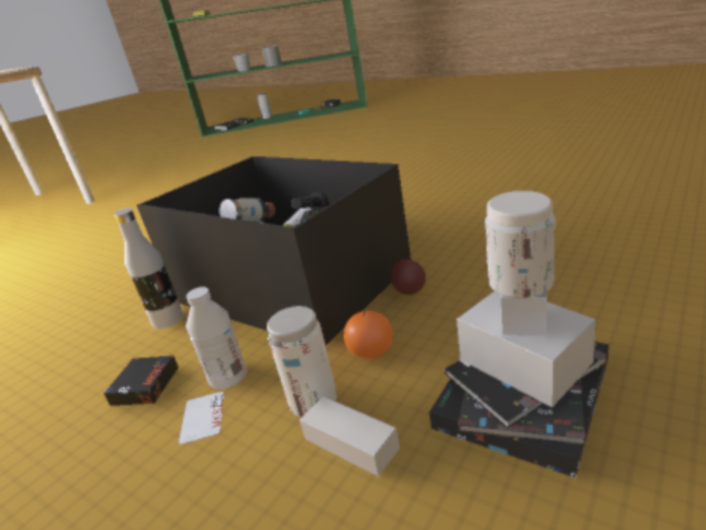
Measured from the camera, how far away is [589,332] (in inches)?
22.44

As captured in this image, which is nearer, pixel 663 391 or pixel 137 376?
pixel 663 391

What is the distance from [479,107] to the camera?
7.333 feet

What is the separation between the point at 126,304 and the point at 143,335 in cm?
16.0

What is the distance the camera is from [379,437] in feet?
1.944

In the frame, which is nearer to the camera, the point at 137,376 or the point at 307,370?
the point at 307,370

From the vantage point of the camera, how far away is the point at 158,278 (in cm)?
93.9

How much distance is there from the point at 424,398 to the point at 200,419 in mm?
323

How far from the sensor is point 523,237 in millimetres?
501

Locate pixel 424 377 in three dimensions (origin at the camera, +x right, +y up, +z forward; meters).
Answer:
(0.107, -0.165, 0.719)

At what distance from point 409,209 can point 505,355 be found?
754 mm

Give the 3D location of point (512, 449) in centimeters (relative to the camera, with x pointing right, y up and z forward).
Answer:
(18.8, -21.6, 56.5)

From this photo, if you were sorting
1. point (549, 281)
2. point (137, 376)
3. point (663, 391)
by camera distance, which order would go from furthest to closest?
1. point (137, 376)
2. point (663, 391)
3. point (549, 281)

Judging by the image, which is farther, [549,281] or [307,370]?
[307,370]

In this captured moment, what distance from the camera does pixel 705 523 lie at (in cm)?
46.1

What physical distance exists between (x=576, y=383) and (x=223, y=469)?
45.8 cm

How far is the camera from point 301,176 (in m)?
1.090

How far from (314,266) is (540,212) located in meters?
0.385

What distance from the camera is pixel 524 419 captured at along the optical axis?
562 millimetres

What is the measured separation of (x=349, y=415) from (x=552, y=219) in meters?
0.348

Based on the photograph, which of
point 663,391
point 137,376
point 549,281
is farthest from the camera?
point 137,376

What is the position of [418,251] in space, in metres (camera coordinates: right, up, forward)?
(0.146, 0.030, 1.070)

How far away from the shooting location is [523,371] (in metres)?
0.568
